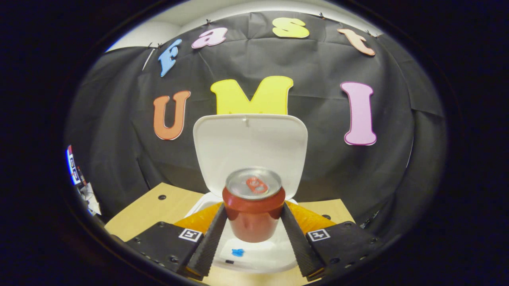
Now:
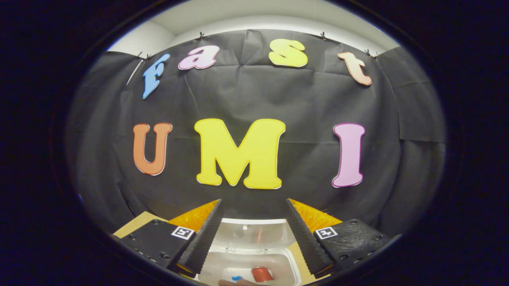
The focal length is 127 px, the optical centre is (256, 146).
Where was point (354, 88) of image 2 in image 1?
[358, 56]
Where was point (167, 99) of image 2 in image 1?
[185, 72]
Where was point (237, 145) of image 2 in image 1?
[250, 99]
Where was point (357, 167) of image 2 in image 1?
[369, 125]
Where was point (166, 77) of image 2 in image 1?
[182, 56]
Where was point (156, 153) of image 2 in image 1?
[176, 117]
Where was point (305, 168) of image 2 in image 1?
[316, 121]
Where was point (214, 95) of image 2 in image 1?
[227, 62]
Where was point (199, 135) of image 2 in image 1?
[215, 94]
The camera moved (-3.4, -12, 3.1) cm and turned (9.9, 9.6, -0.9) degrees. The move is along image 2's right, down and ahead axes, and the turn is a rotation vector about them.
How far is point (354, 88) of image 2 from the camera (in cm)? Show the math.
Same point in image 1: (358, 56)
Lens distortion: too large to triangulate
Depth ~ 40.2 cm
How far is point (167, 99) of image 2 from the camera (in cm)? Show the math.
Same point in image 1: (185, 72)
Lens distortion: too large to triangulate
Depth ~ 46.9 cm
